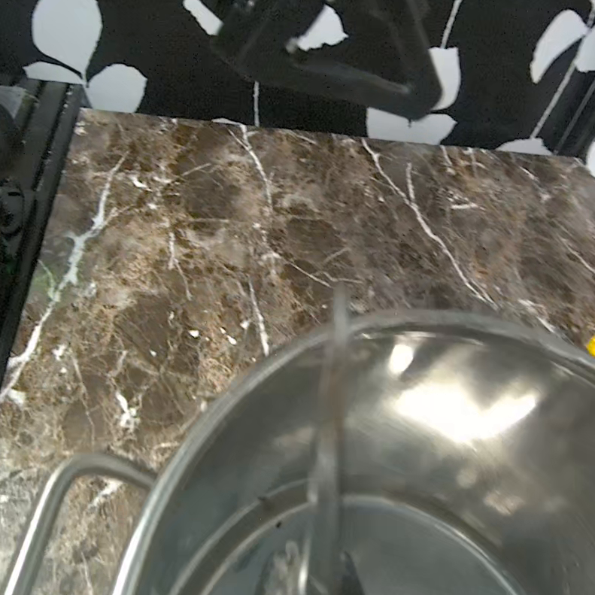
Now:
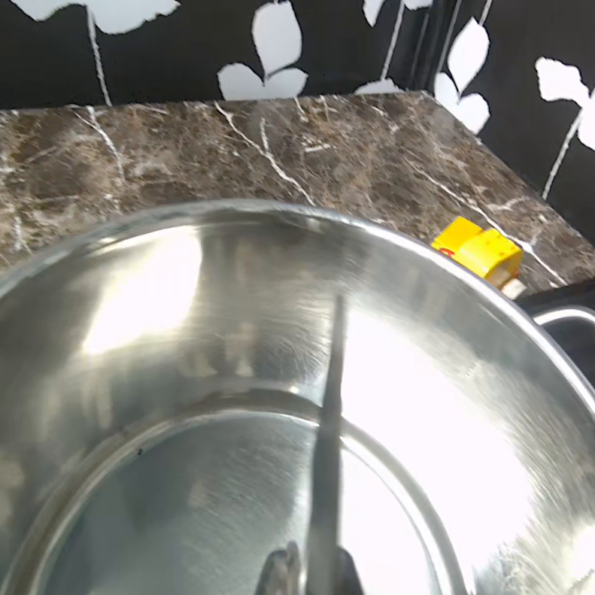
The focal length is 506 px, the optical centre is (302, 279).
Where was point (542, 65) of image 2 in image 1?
out of view
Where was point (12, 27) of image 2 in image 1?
[186, 38]
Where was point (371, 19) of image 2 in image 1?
[535, 76]
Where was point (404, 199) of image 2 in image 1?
[555, 282]
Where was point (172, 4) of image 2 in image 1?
[340, 35]
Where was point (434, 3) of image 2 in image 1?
out of view
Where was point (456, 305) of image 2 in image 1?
out of view
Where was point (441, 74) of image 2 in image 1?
out of view
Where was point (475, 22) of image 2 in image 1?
out of view
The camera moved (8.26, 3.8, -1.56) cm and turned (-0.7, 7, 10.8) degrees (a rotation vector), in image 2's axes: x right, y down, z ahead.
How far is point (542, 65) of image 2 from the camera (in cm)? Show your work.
Same point in image 1: out of view, so can't triangulate
Depth ≈ 65.2 cm
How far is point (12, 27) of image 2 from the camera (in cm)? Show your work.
Same point in image 1: (186, 38)
Lens distortion: small, but non-square pixels can throw off triangulation
Depth ≈ 60.3 cm
